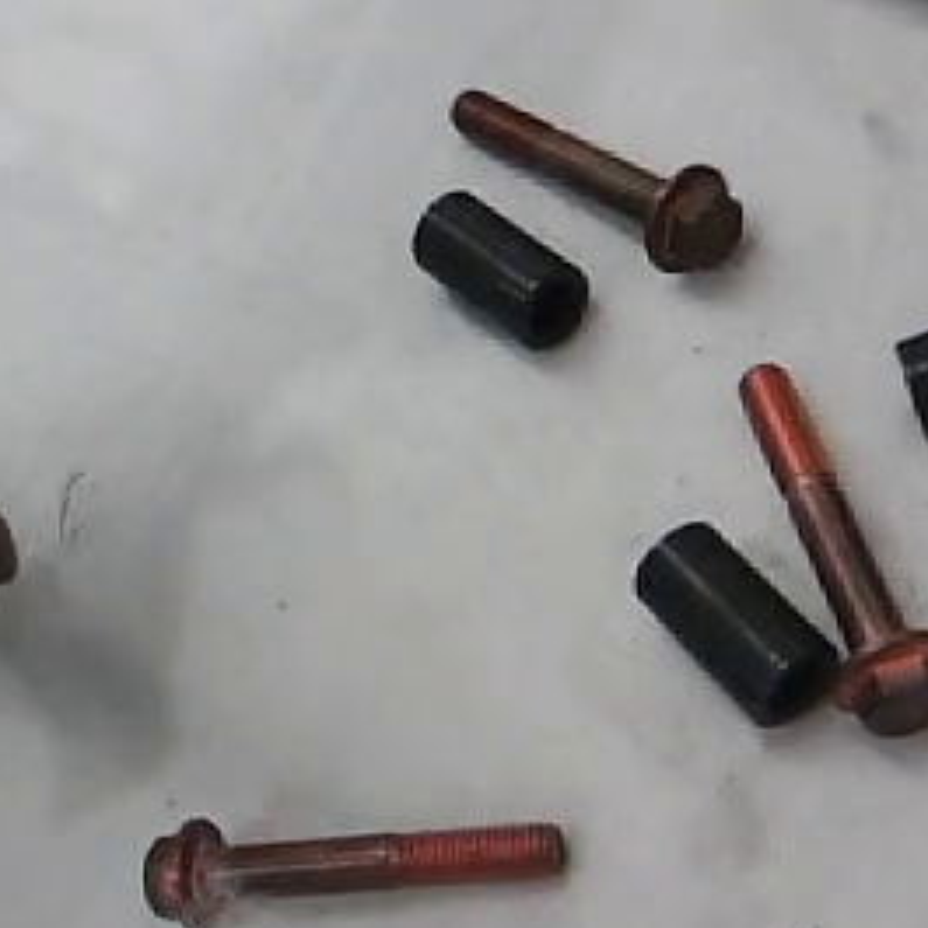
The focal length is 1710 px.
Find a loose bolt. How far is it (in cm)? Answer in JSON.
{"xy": [362, 866], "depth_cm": 29.5}
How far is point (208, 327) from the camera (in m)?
0.366
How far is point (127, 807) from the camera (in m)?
0.327
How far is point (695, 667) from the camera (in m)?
0.296
